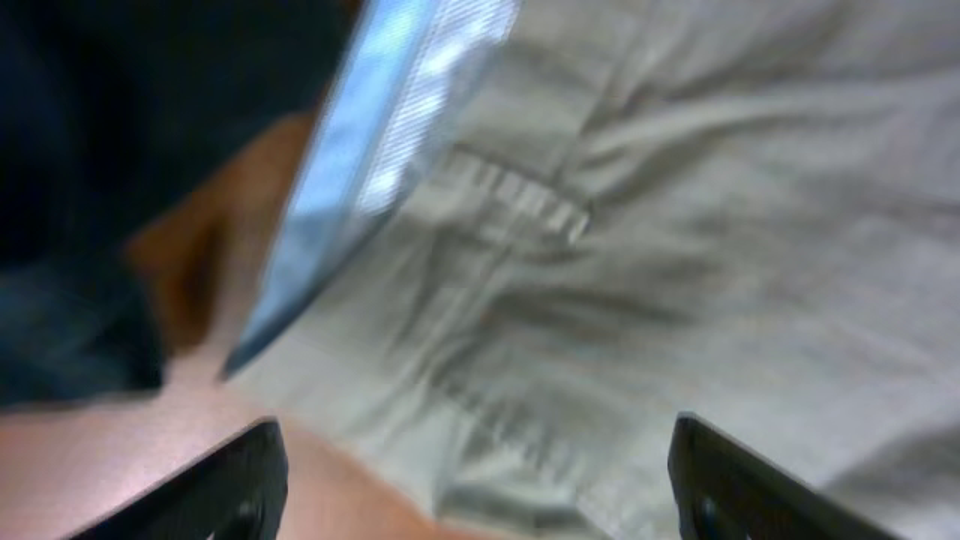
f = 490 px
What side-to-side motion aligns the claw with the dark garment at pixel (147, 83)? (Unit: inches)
Probably 4 in left.
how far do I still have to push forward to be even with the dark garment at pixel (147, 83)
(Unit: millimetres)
Around 82 mm to go.
